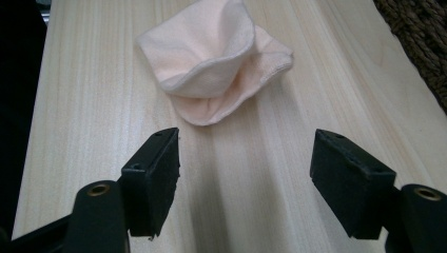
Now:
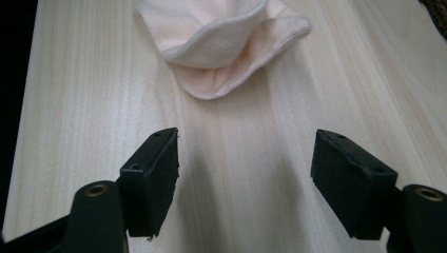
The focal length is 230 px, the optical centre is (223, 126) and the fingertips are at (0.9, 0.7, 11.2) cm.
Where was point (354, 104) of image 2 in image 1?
[336, 128]
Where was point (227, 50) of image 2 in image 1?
[218, 84]
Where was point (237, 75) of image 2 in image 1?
[229, 104]
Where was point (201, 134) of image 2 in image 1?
[197, 157]
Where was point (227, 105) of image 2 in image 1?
[220, 130]
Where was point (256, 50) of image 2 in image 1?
[245, 81]
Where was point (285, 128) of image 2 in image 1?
[273, 150]
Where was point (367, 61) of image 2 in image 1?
[347, 88]
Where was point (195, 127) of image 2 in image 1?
[191, 150]
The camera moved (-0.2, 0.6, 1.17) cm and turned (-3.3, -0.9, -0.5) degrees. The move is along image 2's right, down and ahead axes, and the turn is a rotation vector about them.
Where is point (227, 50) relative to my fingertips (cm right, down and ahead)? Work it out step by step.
Match in image 1: (218, 84)
Lens distortion: small
With the camera's turn undone = (218, 84) rotated by (3.3, 0.9, 0.5) degrees = (222, 70)
Parallax in y = 70 - 50 = 20 px
Pixels from centre = 70 - 126 = -56 px
Depth = (focal length * move down - pixels from centre * move ahead) / parallax = (230 * 0.6 - (-56) * 1.17) / 20 = (138 - (-65.52)) / 20 = 203.52 / 20 = 10.2 cm
Right of the camera = (x - centre x) * depth / focal length = (227 - 223) * 10.2 / 230 = 0.2 cm
Down from the camera = (y - centre y) * depth / focal length = (50 - 126) * 10.2 / 230 = -3.4 cm
Offset = (right, down, depth) - fingertips = (0.2, -3.4, 10.2) - (0.9, 0.7, 11.2) = (-0.7, -4.1, -1.0) cm
If I closed now, would that point be between the fingertips? no
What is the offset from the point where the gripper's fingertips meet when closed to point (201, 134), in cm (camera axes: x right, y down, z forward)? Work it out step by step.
Match in image 1: (197, 157)
Lens distortion: small
With the camera's turn undone = (197, 157) rotated by (3.3, 0.9, 0.5) degrees = (201, 143)
Parallax in y = 143 - 134 = 9 px, too small to triangulate
Estimated depth: about 12.2 cm
Right of the camera = (x - centre x) * depth / focal length = (201 - 223) * 12.2 / 230 = -1.2 cm
Down from the camera = (y - centre y) * depth / focal length = (134 - 126) * 12.2 / 230 = 0.4 cm
Offset = (right, down, depth) - fingertips = (-1.2, 0.4, 12.2) - (0.9, 0.7, 11.2) = (-2.1, -0.3, 1.0) cm
If I closed now, would that point be between the fingertips? maybe
